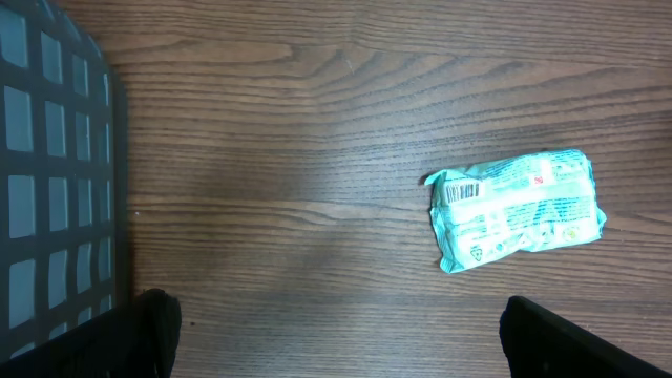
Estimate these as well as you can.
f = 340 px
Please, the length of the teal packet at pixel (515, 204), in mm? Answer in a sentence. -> I make the teal packet at pixel (515, 204) about 120 mm.
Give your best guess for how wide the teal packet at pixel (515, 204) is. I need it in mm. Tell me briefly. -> Something like 69 mm.
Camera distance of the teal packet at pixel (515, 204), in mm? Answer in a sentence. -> The camera is 247 mm from the teal packet at pixel (515, 204).
